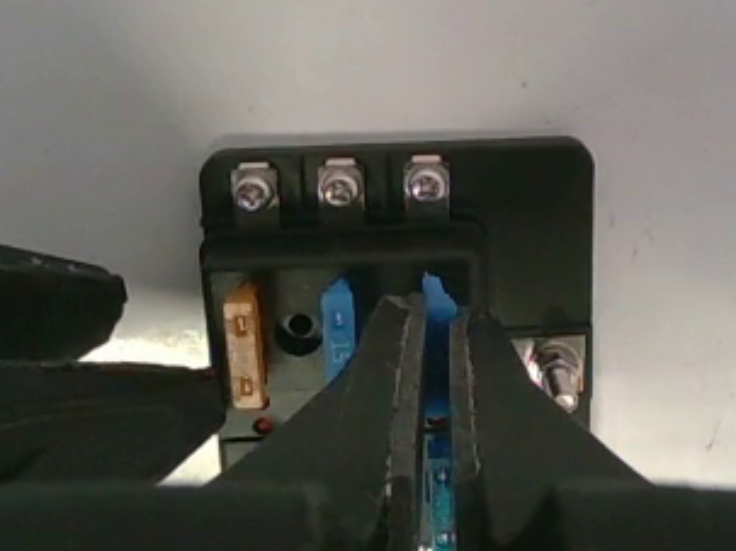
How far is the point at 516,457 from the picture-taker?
8.5 centimetres

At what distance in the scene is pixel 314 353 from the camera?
0.544 feet

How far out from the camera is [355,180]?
166mm

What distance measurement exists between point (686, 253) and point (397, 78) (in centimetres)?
6.4

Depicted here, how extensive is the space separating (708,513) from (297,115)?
5.68 inches

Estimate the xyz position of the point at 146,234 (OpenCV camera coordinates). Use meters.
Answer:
(-0.040, -0.008, 0.179)

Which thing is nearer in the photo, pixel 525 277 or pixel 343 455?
pixel 343 455

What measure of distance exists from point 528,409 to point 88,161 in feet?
0.35

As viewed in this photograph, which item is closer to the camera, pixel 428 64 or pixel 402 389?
pixel 402 389

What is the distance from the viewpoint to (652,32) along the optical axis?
16.4 centimetres

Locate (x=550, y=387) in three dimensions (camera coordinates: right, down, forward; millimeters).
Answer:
(35, 21, 180)

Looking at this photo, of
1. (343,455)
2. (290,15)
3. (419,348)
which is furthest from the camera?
(290,15)

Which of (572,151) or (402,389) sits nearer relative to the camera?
(402,389)

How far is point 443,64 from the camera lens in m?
0.17

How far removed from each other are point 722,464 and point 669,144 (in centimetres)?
6.9

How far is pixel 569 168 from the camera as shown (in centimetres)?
16.9

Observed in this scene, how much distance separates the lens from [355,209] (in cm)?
16.8

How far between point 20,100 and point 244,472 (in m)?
0.11

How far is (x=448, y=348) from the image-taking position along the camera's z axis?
0.12m

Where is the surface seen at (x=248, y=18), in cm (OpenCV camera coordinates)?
(-2.0, -4.5, 16.5)

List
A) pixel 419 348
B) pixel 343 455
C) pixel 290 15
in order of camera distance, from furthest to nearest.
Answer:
pixel 290 15 > pixel 419 348 > pixel 343 455

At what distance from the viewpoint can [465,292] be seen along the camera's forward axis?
0.16 m
